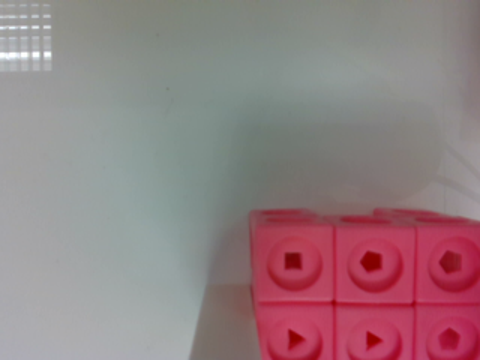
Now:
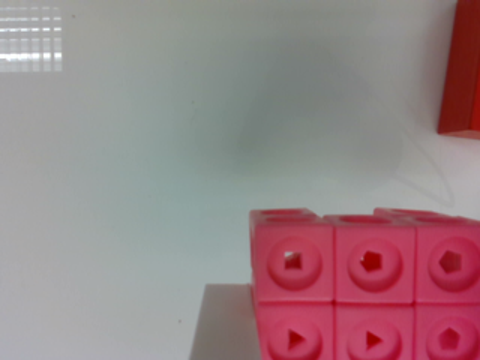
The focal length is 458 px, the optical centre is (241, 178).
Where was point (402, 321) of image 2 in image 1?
moved
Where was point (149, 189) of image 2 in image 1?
[108, 208]
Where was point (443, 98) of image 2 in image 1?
out of view
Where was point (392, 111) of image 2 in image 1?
[448, 96]
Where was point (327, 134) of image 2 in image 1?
[358, 128]
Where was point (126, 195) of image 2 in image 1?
[76, 216]
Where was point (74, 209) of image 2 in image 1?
[3, 236]
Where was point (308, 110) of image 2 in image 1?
[330, 94]
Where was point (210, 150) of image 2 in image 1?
[194, 152]
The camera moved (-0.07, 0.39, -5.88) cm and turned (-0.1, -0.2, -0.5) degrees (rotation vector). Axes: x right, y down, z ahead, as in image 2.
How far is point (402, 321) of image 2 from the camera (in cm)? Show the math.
Match in image 1: it moved, so can't triangulate
Estimated depth ≈ 9.8 cm
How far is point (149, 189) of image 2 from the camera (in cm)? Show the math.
Match in image 1: (108, 208)
Lens distortion: small
Without the rotation = (108, 208) rotated by (0.1, 0.2, 0.5) degrees = (109, 206)
Disparity in x = 109 - 149 = -40 px
Pixels from centre = 109 - 241 = -132 px
Depth = (focal length · move right - pixels from centre · move ahead) / disparity = (458 · (-0.07) - (-132) · (-5.88)) / (-40) = (-32.06 - 776.16) / (-40) = -808.22 / (-40) = 20.2 cm
